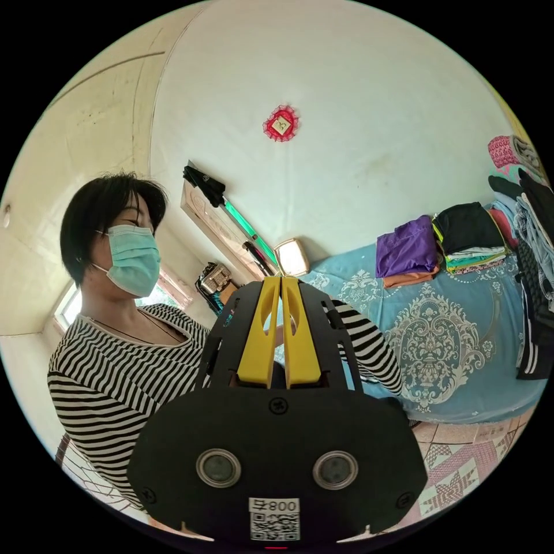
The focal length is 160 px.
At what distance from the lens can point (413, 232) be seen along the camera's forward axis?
63.1cm

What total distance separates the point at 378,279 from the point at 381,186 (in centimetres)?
54.0

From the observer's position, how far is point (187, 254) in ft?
10.046

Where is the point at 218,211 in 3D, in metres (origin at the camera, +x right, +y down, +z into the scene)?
(-0.631, -0.759, 1.612)

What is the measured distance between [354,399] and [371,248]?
44.94 inches

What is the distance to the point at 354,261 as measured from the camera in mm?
1019

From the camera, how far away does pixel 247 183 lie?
4.080ft

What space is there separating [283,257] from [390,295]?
1.083 metres

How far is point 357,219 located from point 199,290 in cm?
267.2

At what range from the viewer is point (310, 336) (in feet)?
0.247

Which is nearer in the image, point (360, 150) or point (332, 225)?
point (360, 150)

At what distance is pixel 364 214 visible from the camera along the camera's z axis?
35.84 inches

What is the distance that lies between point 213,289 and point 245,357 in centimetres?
263.1

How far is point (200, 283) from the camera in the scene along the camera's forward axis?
2526 millimetres

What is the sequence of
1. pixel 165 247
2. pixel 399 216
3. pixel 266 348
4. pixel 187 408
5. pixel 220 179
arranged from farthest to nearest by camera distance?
pixel 165 247 > pixel 220 179 > pixel 399 216 > pixel 266 348 > pixel 187 408

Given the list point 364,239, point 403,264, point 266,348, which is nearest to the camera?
point 266,348

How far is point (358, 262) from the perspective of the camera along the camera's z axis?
985 mm

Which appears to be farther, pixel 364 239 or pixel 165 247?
pixel 165 247

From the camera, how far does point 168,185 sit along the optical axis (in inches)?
73.98

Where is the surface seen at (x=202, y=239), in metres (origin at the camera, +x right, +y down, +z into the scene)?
(-1.194, -0.678, 2.428)

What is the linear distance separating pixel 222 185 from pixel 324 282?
1.310 m

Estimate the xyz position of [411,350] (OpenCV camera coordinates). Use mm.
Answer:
(457, 233, 399)
